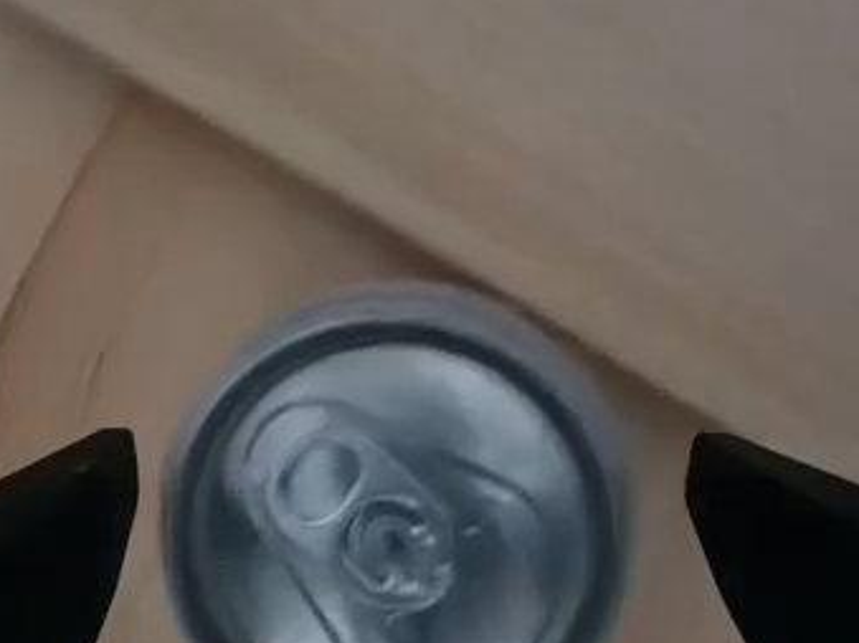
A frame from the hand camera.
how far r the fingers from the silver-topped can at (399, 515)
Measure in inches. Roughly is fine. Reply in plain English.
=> The silver-topped can at (399, 515) is located 1 inch from the end effector's fingertips.
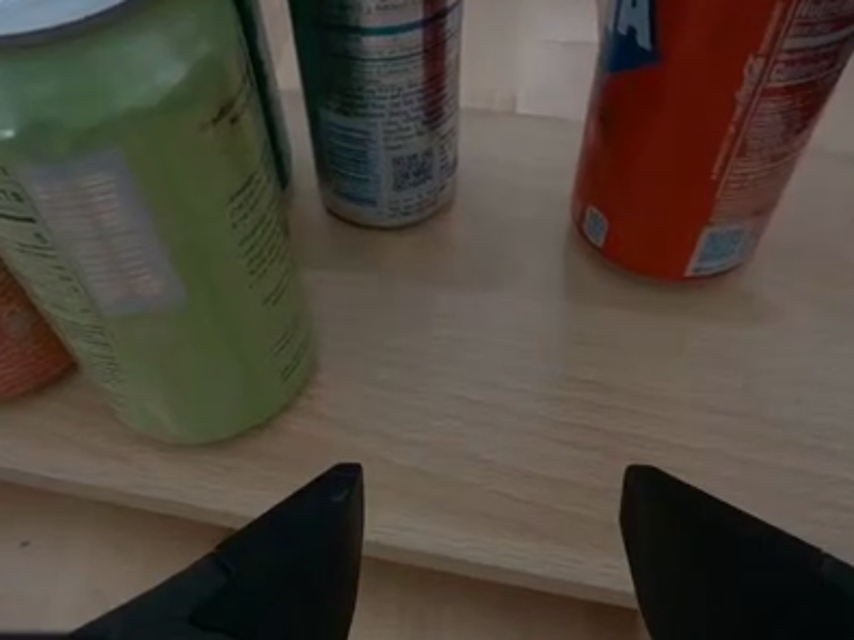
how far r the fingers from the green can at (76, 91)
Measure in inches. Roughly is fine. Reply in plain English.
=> The green can at (76, 91) is located 4 inches from the end effector's fingertips.
